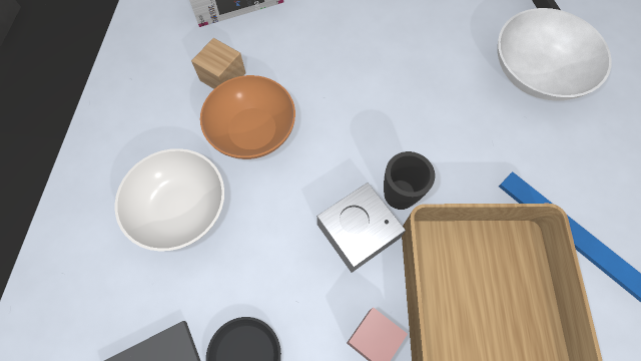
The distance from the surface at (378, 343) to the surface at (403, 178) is 19 centimetres.
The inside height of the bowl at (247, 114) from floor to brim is 3 centimetres.
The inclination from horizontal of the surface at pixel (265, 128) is 0°.
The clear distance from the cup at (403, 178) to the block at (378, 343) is 11 centimetres.
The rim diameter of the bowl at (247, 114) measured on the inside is 11 centimetres.
